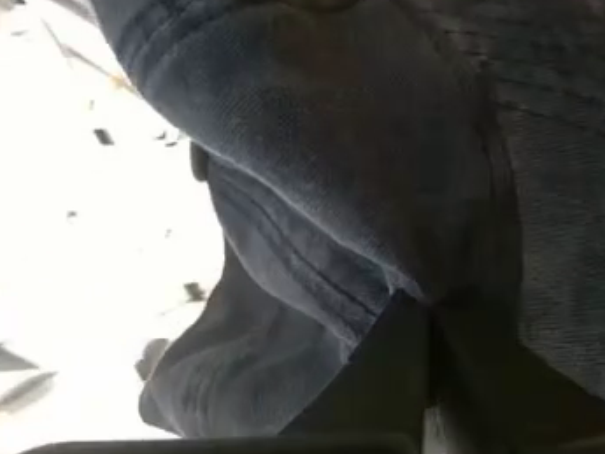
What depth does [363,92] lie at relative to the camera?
0.116 meters

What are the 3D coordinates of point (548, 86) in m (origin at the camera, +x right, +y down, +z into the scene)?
(0.054, -0.031, 0.118)

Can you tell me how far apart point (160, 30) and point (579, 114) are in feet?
0.294

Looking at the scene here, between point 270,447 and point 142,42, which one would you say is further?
point 142,42

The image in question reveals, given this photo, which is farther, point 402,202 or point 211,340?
point 211,340

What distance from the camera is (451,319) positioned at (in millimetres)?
89

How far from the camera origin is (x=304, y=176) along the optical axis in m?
0.108

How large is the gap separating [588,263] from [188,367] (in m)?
0.106

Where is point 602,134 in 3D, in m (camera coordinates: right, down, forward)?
(0.064, -0.020, 0.114)

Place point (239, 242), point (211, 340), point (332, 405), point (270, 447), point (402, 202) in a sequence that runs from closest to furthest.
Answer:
point (270, 447) → point (332, 405) → point (402, 202) → point (239, 242) → point (211, 340)

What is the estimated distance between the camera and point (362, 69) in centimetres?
11.8

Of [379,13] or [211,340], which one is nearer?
[379,13]

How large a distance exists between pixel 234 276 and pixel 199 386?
3.2 cm

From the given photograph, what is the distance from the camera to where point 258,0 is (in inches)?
4.47

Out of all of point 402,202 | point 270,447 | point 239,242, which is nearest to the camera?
point 270,447

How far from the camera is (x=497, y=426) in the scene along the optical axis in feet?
0.202

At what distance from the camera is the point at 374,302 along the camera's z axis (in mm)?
115

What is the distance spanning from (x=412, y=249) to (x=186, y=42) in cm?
6.1

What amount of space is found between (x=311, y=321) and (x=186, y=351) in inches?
1.85

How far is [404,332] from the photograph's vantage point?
85 mm

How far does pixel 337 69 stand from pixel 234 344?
0.248 ft

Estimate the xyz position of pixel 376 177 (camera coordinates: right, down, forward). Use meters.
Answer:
(0.014, -0.009, 0.107)

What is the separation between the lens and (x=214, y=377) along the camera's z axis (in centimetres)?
15.1
